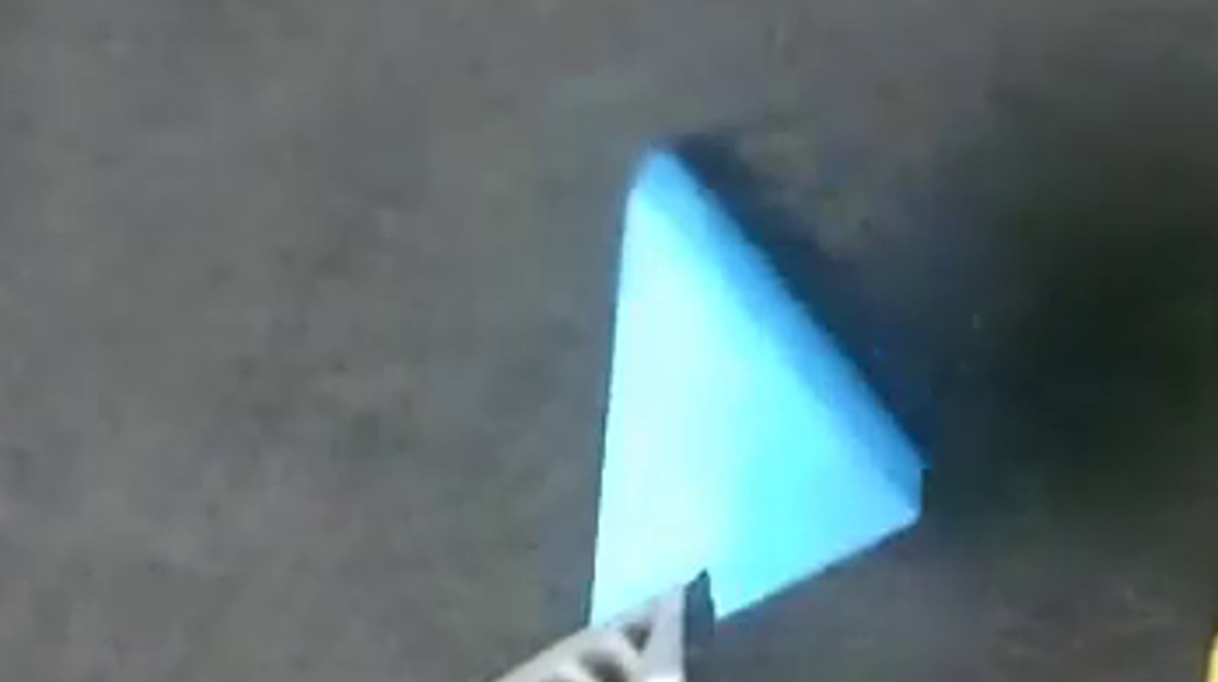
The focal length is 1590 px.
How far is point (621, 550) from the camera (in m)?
0.138
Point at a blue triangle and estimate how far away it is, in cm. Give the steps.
Pixel: (761, 466)
Edge pixels: (613, 384), (881, 407)
Apparent size = √((881 - 613)² + (407 - 384)²) = 269 px
Actual size ≈ 2.2 cm
Depth = focal length · actual size / apparent size = 1590 · 2.2 / 269 = 13.0 cm
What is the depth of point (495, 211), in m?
0.123
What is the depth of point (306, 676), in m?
0.157
